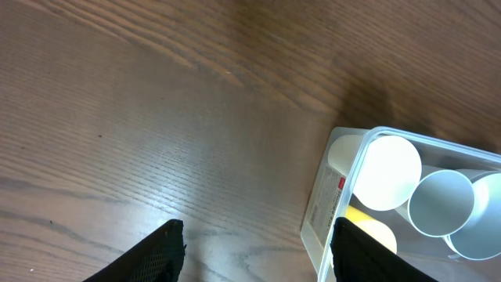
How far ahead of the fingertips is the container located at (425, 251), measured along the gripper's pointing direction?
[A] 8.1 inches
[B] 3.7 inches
A

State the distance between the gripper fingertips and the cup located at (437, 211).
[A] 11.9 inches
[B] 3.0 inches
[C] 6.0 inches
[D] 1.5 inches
A

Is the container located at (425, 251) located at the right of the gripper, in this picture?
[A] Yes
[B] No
A

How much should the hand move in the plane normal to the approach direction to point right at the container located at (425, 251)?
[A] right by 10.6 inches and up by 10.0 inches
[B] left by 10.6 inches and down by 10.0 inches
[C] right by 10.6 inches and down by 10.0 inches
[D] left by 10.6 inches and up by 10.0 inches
C

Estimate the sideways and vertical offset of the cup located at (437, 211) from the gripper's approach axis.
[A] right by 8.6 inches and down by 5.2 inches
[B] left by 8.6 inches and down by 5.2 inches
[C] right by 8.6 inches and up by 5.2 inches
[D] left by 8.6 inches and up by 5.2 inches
A

